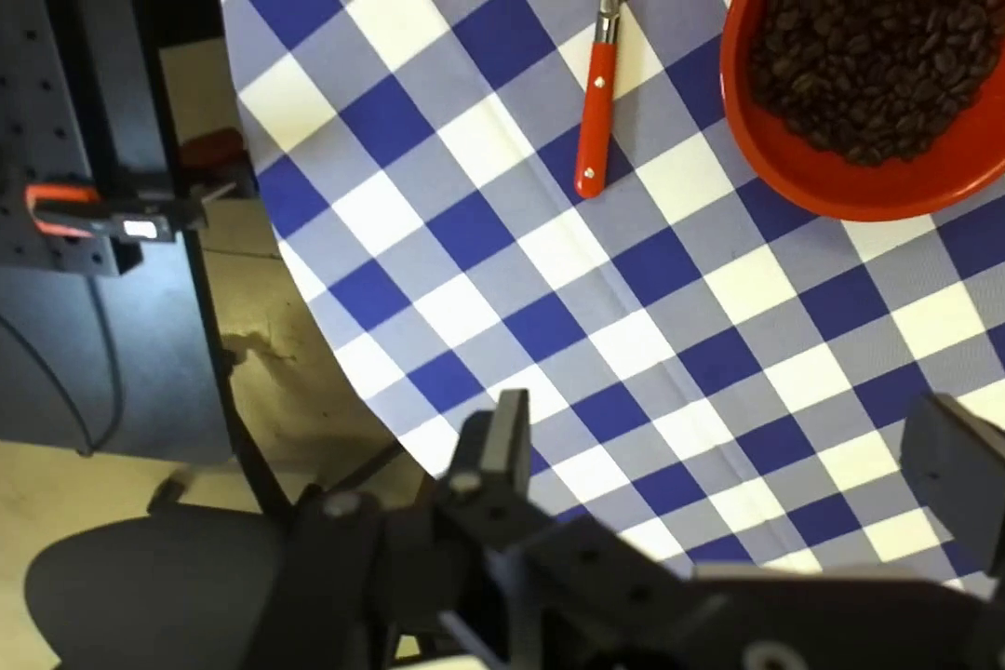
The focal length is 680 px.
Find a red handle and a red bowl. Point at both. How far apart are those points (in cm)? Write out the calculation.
Red handle: pixel (599, 85), depth ≈ 37.9 cm
Red bowl: pixel (902, 189), depth ≈ 36.3 cm
Offset across the image ≈ 17.2 cm
Depth offset = 37.9 - 36.3 = 1.6 cm
Total distance = √(offset across the image² + depth offset²) = √(17.2² + 1.6²) = 17.3 cm
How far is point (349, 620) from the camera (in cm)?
8.4
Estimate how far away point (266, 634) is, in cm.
8.1
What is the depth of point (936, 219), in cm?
40.9
